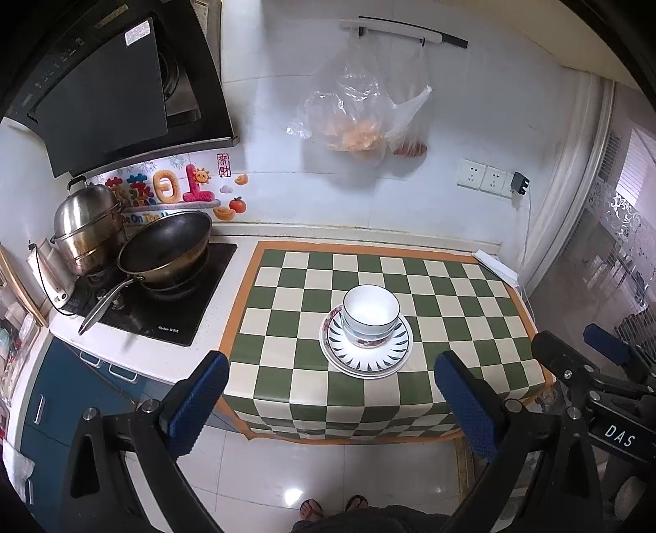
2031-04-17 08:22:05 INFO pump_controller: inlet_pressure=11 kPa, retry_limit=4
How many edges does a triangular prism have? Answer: A triangular prism has nine edges.
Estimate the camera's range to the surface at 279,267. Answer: 755 mm.
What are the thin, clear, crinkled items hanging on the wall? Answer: Plastic bags
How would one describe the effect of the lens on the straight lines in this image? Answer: Wide-angle, with curved distortion
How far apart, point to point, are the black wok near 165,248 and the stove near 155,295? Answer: approx 162 mm
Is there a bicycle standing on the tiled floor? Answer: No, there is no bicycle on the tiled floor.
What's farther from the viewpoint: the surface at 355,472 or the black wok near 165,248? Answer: The surface at 355,472 is further away.
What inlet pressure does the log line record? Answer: The log line records an inlet pressure of 11 kPa.
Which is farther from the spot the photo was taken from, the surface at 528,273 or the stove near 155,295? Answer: I'd go with the surface at 528,273.
